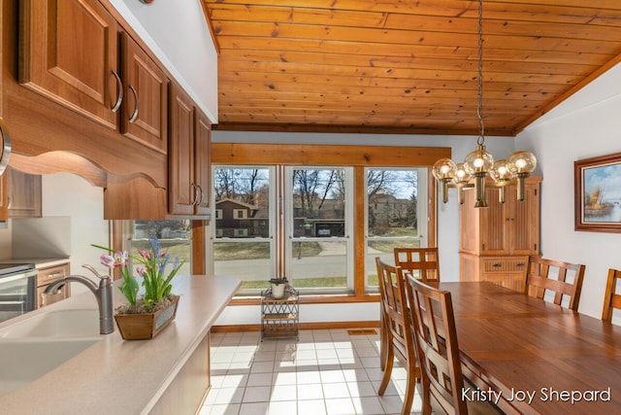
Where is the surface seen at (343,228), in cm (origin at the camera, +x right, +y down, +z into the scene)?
(41, 27, 412)

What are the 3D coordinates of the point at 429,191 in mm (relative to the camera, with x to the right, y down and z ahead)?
(1515, -198, 4121)

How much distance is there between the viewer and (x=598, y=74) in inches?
116

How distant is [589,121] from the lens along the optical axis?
3.05 metres

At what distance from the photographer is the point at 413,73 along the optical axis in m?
2.96

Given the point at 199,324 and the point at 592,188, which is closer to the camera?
the point at 199,324

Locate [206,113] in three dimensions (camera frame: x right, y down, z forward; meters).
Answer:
(-0.71, -0.64, 2.21)

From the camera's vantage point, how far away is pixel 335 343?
340 centimetres

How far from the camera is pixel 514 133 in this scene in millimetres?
3990

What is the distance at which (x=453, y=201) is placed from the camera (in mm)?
3936

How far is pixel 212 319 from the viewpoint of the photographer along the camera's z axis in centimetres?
158

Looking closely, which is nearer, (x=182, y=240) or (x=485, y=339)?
(x=485, y=339)

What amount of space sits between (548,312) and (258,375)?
219 centimetres

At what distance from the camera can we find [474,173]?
6.67 ft

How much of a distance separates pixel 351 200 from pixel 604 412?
3.17 m

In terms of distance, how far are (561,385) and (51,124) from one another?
178 cm

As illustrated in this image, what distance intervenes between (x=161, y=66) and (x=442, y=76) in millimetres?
2527

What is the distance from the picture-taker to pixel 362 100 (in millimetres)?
3344

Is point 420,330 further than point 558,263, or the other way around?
point 558,263

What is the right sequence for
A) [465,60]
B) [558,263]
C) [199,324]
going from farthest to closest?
[465,60], [558,263], [199,324]

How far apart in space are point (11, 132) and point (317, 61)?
98.2 inches

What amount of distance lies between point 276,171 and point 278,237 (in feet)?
2.68

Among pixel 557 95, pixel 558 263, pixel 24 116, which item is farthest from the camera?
pixel 557 95
